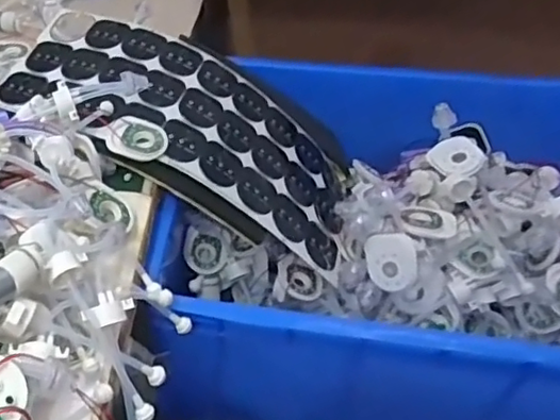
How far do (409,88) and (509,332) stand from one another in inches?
12.86

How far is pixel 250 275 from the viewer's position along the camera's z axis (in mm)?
723

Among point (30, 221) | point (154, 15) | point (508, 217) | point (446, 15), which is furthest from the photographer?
point (446, 15)

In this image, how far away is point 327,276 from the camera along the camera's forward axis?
2.260 feet

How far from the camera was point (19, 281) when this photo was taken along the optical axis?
41.5 cm

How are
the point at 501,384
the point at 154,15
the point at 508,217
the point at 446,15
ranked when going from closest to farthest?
the point at 501,384 < the point at 508,217 < the point at 154,15 < the point at 446,15

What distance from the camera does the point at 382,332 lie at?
1.903ft

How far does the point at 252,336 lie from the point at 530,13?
0.83m

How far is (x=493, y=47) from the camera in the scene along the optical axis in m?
1.27

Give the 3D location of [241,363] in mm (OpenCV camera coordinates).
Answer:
(-39, 143, 617)

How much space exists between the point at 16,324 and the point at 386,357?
1.081ft

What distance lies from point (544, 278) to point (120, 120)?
1.484 ft

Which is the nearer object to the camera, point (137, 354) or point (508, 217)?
point (137, 354)

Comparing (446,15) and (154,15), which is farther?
(446,15)

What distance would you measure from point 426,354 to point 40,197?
35.4 centimetres

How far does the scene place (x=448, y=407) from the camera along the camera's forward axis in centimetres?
64.6

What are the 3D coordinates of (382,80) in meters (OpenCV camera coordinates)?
(0.128, -0.169, 0.875)

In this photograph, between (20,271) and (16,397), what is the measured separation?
83mm

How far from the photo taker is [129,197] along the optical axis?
59.2cm

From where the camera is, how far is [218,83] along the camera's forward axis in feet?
2.38

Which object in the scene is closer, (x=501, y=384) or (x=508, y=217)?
(x=501, y=384)

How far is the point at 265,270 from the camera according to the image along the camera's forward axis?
28.36 inches

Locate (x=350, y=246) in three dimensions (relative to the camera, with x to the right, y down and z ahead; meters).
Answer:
(0.073, 0.039, 0.740)
